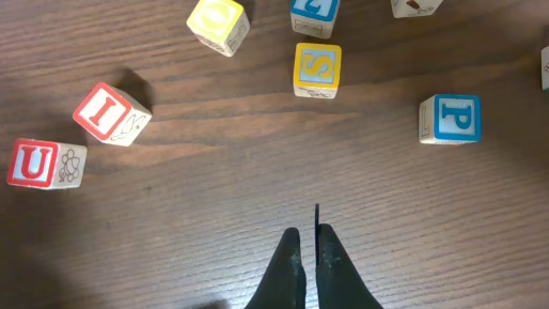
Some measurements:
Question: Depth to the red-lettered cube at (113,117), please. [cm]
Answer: ~22.3 cm

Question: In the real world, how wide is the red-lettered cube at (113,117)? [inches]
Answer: ~1.6 in

